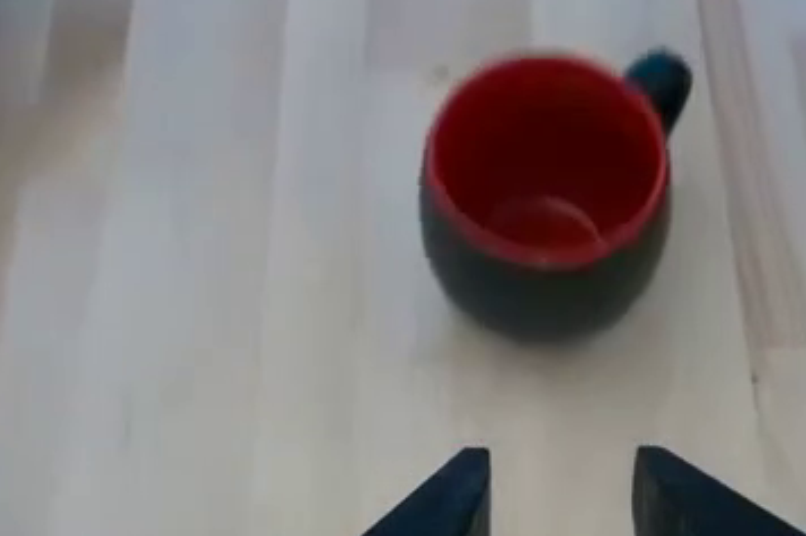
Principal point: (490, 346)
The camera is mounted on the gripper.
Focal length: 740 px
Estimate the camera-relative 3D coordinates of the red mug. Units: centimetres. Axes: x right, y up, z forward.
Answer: (2.5, 8.4, 32.5)
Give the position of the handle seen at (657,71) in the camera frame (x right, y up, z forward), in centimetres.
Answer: (6.9, 11.4, 30.3)
